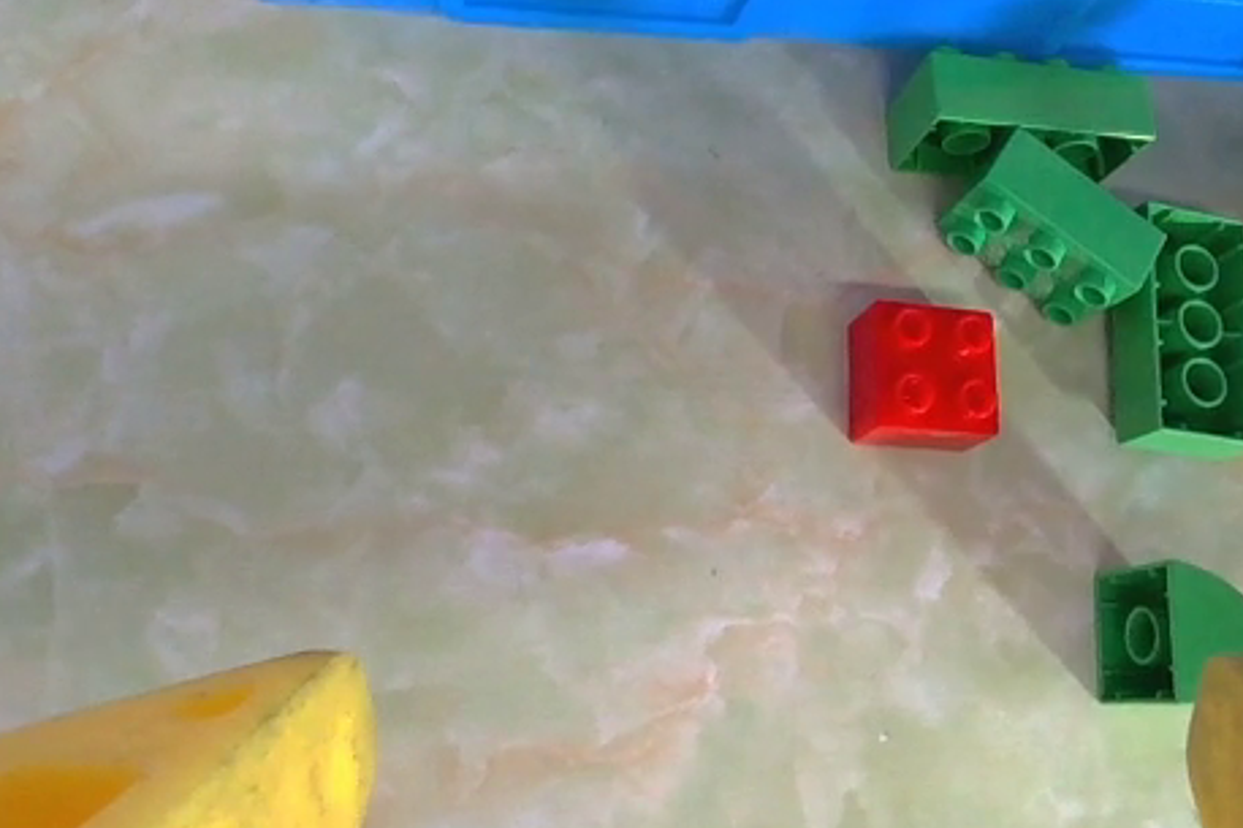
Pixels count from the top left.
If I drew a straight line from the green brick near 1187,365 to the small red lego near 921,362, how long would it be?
74 mm
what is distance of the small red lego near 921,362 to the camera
254 mm
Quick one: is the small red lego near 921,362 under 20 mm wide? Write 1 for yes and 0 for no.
0
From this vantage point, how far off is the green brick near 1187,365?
273 mm
